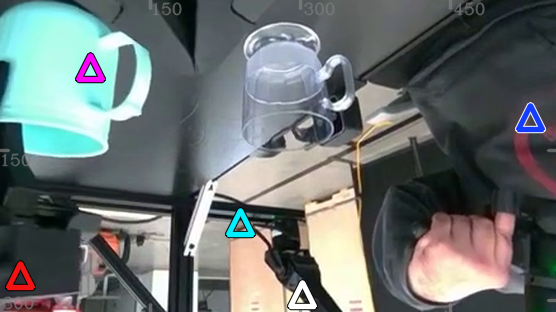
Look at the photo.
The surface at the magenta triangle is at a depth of 0.260 metres.
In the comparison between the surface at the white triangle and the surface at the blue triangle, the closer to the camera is the surface at the blue triangle.
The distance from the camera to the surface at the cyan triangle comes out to 0.854 metres.
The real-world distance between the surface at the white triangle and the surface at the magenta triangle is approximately 0.637 metres.
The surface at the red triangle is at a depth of 0.181 metres.
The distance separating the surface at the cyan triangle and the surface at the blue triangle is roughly 0.540 metres.
